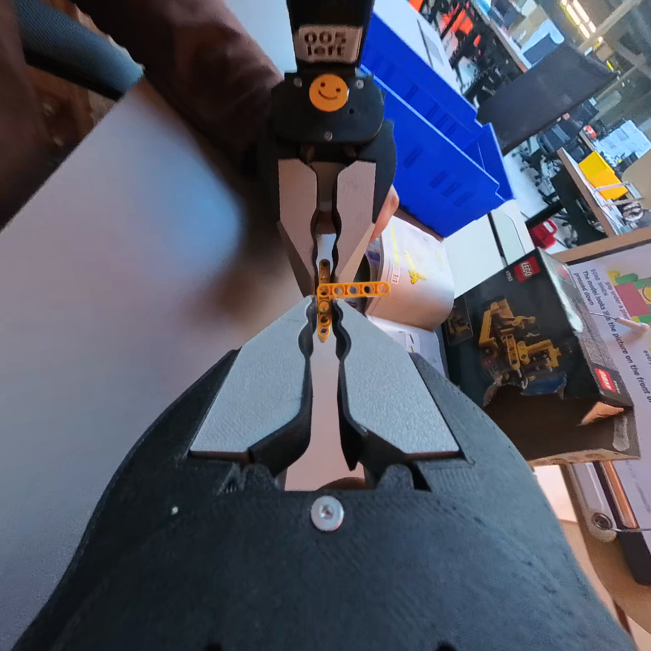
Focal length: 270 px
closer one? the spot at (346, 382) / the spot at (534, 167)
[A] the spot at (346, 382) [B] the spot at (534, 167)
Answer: A
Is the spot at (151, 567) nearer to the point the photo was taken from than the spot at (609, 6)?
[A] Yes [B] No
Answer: A
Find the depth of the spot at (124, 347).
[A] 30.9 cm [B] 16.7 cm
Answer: B
